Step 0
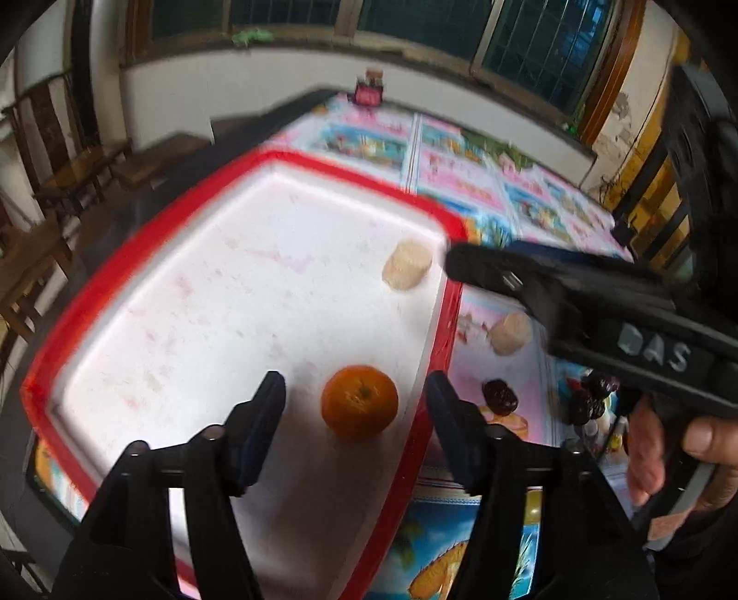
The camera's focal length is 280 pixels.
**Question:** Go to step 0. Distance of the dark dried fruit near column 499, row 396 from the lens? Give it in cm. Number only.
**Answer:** 15.3

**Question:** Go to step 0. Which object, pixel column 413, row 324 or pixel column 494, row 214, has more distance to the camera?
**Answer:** pixel column 494, row 214

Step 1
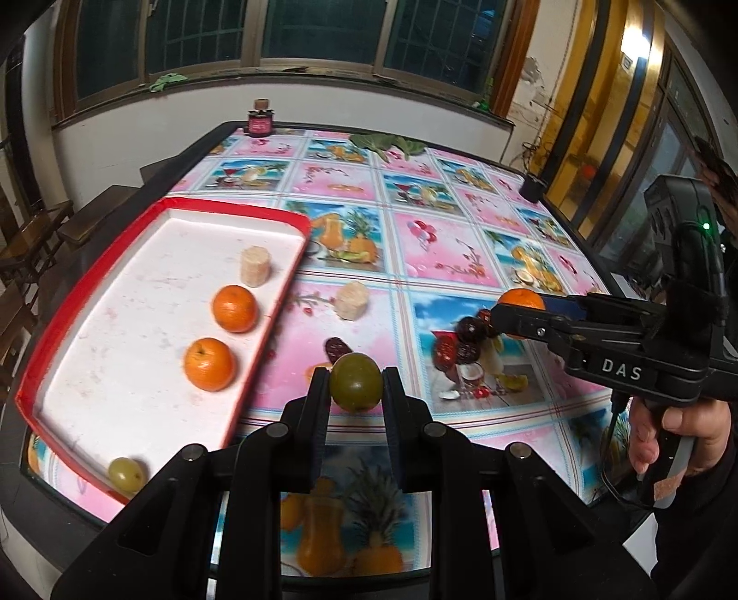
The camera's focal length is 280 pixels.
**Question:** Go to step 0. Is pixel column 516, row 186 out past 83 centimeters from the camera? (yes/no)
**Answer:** no

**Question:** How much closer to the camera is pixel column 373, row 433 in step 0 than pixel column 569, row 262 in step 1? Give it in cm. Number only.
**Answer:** 28.6

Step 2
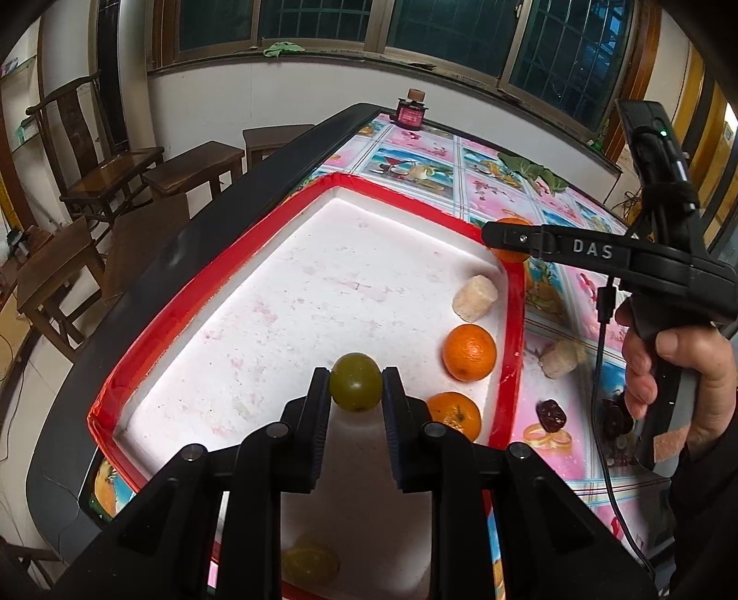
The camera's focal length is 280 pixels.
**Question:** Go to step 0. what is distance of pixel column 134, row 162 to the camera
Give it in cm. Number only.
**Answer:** 72.7

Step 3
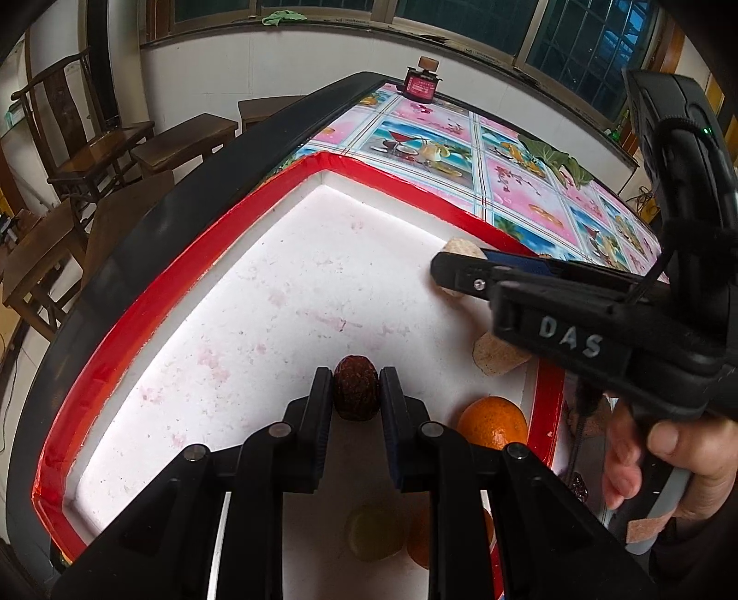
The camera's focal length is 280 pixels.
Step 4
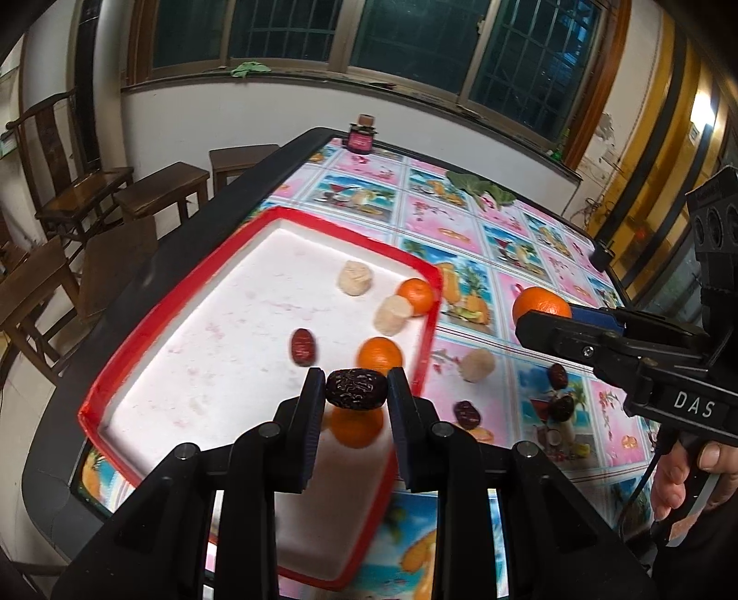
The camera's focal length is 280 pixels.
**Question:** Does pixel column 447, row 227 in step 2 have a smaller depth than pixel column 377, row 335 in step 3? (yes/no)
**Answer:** no

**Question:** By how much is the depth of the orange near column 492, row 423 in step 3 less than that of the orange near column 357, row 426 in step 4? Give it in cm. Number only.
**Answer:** 6.3

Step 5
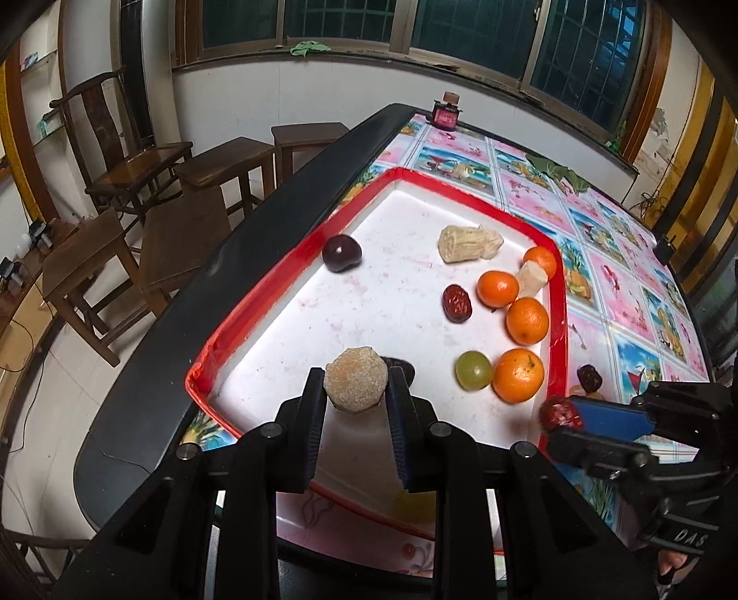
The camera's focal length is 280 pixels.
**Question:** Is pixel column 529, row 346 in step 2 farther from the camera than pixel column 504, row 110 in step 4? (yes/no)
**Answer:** no

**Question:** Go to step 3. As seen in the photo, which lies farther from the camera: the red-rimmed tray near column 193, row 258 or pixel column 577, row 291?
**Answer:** red-rimmed tray near column 193, row 258

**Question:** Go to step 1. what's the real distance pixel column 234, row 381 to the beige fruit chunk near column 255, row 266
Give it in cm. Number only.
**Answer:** 9.8

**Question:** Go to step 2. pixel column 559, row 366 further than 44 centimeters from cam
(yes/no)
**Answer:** no

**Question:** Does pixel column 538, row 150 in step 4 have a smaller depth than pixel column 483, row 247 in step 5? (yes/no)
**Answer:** no

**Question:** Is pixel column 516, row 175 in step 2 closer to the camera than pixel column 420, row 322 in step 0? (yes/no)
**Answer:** no

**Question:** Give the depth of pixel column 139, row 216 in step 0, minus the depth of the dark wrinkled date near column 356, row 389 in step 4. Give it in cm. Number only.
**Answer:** 8.4

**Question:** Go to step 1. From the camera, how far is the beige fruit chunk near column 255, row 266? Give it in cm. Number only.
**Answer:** 23.0

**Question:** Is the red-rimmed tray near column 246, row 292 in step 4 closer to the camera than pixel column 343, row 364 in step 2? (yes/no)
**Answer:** no

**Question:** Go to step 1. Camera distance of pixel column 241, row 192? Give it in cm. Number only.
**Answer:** 36.3

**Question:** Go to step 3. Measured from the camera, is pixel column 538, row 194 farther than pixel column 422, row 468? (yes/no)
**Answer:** yes

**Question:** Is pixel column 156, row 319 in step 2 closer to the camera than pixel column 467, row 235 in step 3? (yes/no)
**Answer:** yes

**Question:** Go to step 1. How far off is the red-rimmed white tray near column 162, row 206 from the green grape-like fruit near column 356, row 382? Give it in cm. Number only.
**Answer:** 33.4

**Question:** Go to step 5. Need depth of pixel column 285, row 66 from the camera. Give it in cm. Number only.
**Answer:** 104.7

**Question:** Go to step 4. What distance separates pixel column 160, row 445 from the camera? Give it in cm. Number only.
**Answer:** 14.4

